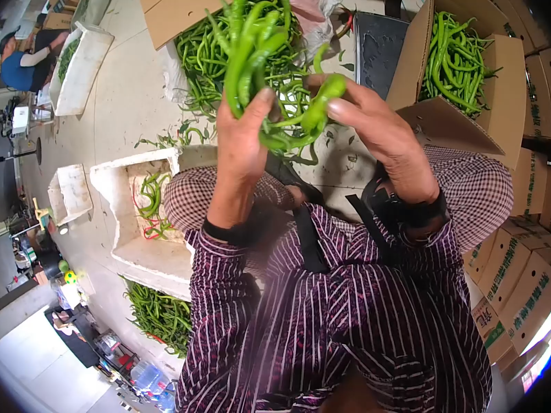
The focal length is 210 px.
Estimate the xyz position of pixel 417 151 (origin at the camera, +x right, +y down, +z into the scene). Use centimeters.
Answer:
(15.6, -5.7, 18.9)

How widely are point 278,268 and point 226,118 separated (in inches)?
11.24

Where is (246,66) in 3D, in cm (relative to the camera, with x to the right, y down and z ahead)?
(-2.9, -14.3, 18.1)

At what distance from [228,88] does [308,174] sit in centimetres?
52.7

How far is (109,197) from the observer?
77.9 centimetres

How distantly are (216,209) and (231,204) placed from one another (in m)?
0.021

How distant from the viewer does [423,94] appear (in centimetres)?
29.2

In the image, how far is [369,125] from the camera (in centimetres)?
17.4

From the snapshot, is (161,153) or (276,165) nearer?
(161,153)

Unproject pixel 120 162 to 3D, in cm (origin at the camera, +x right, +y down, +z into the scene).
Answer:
(-54.2, -14.8, 58.0)

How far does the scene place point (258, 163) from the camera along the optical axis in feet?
0.836

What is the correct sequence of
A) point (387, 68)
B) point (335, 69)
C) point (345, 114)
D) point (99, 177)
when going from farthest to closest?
point (99, 177)
point (335, 69)
point (387, 68)
point (345, 114)

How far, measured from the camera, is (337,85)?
6.72 inches

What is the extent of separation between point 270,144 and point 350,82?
4.80 inches

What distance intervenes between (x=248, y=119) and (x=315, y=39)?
524 millimetres

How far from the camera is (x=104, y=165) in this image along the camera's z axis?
625 mm

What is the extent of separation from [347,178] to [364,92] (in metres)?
0.493

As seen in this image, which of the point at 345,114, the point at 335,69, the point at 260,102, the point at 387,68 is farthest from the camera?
the point at 335,69

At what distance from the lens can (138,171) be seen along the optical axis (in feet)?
2.754

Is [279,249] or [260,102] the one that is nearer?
[260,102]

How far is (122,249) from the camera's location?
796mm

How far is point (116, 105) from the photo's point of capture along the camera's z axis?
0.823 meters

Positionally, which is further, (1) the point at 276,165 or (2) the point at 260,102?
(1) the point at 276,165
